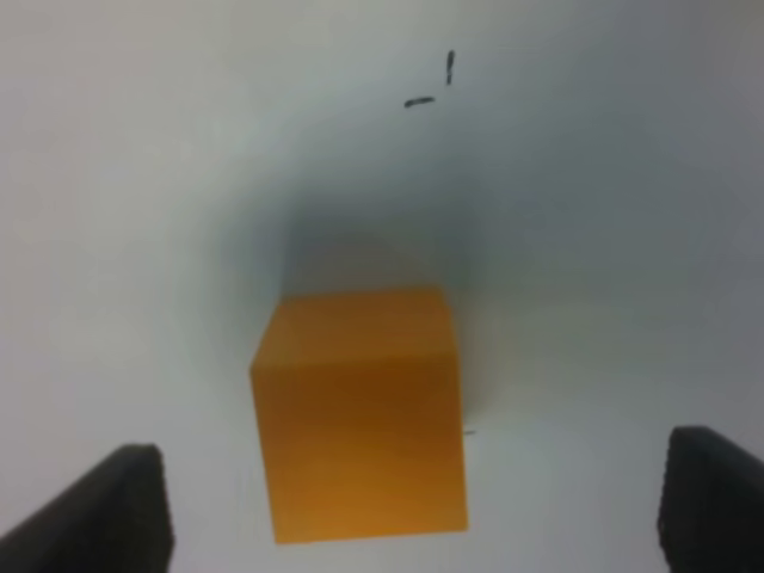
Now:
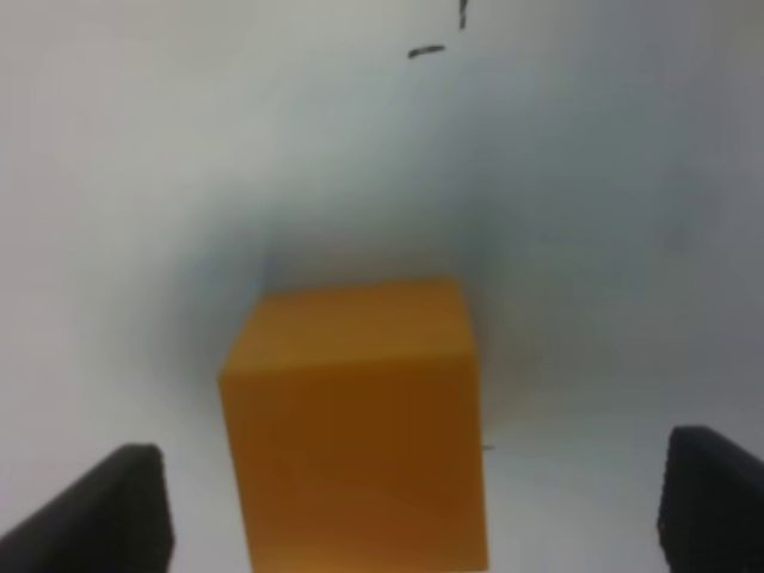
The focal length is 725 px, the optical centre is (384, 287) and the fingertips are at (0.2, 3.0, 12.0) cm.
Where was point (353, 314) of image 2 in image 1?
[359, 319]
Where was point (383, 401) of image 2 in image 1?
[384, 391]
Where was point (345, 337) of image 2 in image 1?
[353, 338]
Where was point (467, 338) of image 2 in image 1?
[450, 339]
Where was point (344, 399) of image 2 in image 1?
[354, 389]
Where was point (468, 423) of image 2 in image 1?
[453, 408]
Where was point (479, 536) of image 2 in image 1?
[461, 501]
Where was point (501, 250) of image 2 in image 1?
[483, 264]
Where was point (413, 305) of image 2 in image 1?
[408, 311]
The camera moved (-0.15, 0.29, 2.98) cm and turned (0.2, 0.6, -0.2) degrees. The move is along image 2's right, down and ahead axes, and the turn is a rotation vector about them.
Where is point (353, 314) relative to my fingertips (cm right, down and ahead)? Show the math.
Same point in image 1: (359, 319)
Lens distortion: small
Without the rotation = (359, 319) rotated by (-0.2, -0.6, 0.2) degrees = (351, 321)
Shift in y = 321 − 314 = 7 px, too small to triangulate
Depth by eye ≈ 13.9 cm
Right of the camera = (x − centre x) × depth / focal length = (353 − 384) × 13.9 / 725 = -0.6 cm
Down from the camera = (y − centre y) × depth / focal length = (314 − 287) × 13.9 / 725 = 0.5 cm
From the fingertips = (right, down, depth) − fingertips = (-0.6, 0.5, 13.9) − (0.2, 3.0, 12.0) = (-0.8, -2.5, 1.9) cm
Between the fingers? no
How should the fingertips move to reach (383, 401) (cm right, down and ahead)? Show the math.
Same point in image 1: (384, 391)
Lens distortion: small
Without the rotation = (384, 391) rotated by (-0.2, -0.6, 0.2) degrees = (376, 394)
Shift in x = 376 − 383 = -7 px, too small to triangulate
Depth by eye ≈ 11.7 cm
Right of the camera = (x − centre x) × depth / focal length = (383 − 384) × 11.7 / 725 = 0.0 cm
Down from the camera = (y − centre y) × depth / focal length = (401 − 287) × 11.7 / 725 = 1.8 cm
From the fingertips = (right, down, depth) − fingertips = (0.0, 1.8, 11.7) − (0.2, 3.0, 12.0) = (-0.2, -1.2, -0.3) cm
Between the fingers? maybe
